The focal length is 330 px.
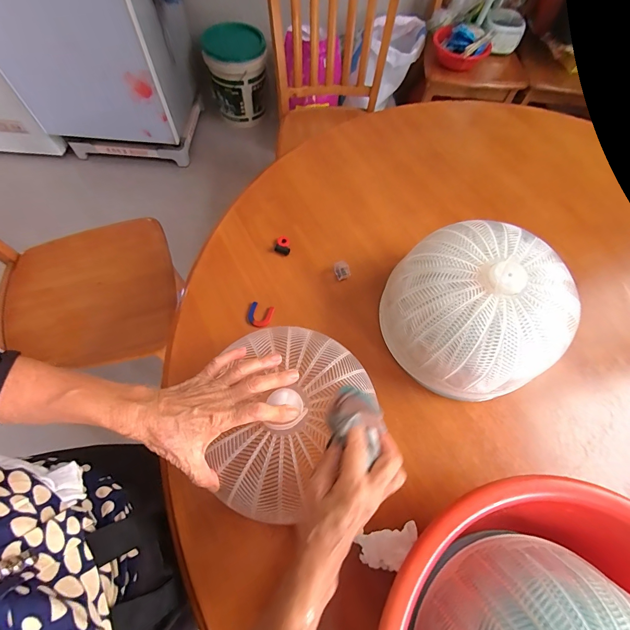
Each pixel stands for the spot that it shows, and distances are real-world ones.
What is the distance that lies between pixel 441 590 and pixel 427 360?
0.800 feet

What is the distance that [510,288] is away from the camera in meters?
0.39

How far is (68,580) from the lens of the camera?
0.807 ft

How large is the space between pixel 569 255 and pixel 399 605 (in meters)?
0.63

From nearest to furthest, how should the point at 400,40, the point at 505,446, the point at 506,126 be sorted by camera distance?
the point at 505,446
the point at 506,126
the point at 400,40

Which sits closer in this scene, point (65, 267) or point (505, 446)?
point (505, 446)

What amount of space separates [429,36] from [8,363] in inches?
73.50

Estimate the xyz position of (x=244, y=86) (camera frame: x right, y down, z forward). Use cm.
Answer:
(-34.2, -110.4, 161.4)

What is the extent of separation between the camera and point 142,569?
0.34m

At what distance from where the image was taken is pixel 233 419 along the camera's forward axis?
0.33m

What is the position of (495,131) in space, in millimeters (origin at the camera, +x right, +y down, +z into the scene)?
(393, -400, 725)

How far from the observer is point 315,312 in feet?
1.77

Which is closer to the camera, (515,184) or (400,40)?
(515,184)

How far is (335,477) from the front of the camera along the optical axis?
1.018 ft

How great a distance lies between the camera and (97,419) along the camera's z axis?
29.4cm

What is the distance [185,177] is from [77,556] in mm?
1784

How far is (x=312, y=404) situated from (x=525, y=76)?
187.3 centimetres

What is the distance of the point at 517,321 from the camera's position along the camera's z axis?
1.300 ft

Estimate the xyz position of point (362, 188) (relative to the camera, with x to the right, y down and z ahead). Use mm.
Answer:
(92, -245, 644)

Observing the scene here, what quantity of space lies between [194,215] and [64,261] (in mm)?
1006

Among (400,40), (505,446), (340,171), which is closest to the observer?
(505,446)

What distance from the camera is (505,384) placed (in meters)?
0.42
